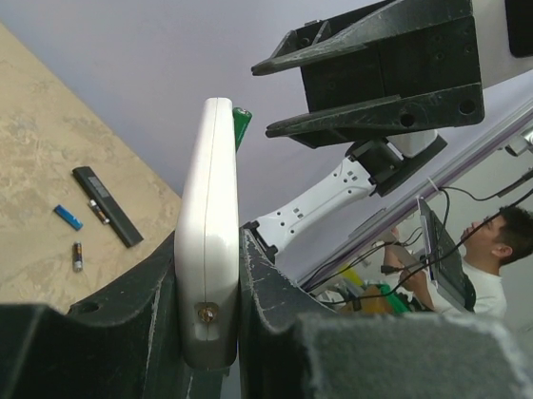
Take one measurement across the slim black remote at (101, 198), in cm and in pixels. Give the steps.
Real size ~ 15.4 cm
Endpoints: (78, 167), (136, 244)
Apparent size = sqrt((136 - 78)**2 + (244 - 167)**2) = 96 px
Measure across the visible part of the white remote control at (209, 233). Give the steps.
Real size ~ 1.6 cm
Endpoints: (175, 233), (238, 233)
Apparent size = 238 - 175 = 63 px
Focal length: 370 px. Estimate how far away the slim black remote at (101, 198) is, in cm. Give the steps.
Depth = focal length * real size / apparent size = 370 * 15.4 / 96 = 59.4 cm
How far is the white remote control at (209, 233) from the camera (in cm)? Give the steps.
Depth = focal length * real size / apparent size = 370 * 1.6 / 63 = 9.4 cm
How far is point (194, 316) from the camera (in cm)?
9.5
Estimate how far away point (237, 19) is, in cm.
74.6
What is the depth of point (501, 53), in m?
0.209
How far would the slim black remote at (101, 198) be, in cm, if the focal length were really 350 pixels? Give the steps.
Depth = focal length * real size / apparent size = 350 * 15.4 / 96 = 56.1 cm
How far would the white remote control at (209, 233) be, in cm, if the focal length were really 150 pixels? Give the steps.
Depth = focal length * real size / apparent size = 150 * 1.6 / 63 = 3.8 cm
